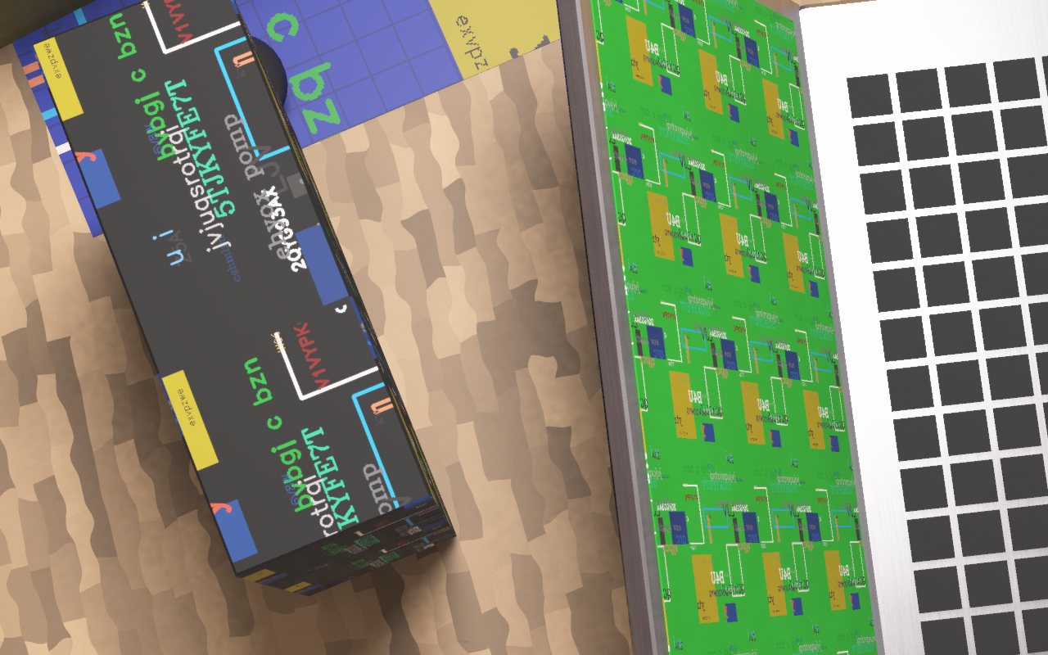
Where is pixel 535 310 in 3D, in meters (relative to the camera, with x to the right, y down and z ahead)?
(0.005, -0.006, 0.862)

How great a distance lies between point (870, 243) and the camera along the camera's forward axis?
0.852 m

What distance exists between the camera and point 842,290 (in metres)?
0.850

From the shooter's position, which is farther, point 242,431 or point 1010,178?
point 1010,178

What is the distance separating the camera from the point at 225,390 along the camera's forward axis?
25.34 inches

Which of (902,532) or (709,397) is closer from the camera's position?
(709,397)

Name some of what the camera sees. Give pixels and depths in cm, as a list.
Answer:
- box (242, 295): 64.8 cm

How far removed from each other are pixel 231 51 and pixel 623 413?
0.518 ft

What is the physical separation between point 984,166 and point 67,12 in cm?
36.1

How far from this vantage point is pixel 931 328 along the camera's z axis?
847 mm

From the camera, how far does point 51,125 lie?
872 mm

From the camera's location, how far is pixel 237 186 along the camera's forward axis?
2.140 feet

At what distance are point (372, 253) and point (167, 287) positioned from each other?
222mm

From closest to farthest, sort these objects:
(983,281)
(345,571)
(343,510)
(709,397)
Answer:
(343,510) < (709,397) < (345,571) < (983,281)

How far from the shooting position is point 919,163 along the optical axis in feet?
2.812

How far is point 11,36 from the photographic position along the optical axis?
2.857 feet

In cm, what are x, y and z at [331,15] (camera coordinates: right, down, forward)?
(-7.6, -12.2, 87.8)

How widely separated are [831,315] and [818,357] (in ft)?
0.087
